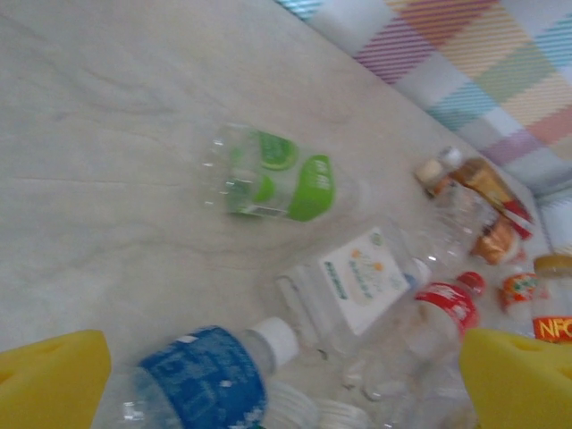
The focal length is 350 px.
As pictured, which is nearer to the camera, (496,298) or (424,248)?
(424,248)

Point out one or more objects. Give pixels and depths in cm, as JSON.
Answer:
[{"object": "green-label bottle", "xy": [277, 174], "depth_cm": 25.4}, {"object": "red-label bottle", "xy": [447, 304], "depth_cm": 32.2}, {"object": "blue-label bottle", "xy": [201, 375], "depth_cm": 17.0}, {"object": "white-label bottle", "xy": [362, 277], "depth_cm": 27.5}]

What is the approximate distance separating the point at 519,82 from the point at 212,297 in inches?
22.77

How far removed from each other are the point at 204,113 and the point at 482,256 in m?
0.409

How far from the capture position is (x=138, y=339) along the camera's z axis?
214mm

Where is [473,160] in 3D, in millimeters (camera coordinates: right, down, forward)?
(281, -81, 509)

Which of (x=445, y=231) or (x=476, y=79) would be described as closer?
(x=445, y=231)

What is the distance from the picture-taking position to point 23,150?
8.41 inches

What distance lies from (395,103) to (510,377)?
520 millimetres

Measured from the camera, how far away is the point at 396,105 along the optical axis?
533mm

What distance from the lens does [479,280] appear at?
400 mm

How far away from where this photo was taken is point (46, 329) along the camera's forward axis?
0.620 ft

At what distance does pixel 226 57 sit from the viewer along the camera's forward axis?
0.351 meters

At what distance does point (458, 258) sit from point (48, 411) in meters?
0.468

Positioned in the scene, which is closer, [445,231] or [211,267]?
[211,267]

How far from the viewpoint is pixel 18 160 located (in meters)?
0.210

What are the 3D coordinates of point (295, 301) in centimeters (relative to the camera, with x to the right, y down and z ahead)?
(1.0, 6.1, 24.8)

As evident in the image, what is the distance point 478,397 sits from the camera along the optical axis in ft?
0.284
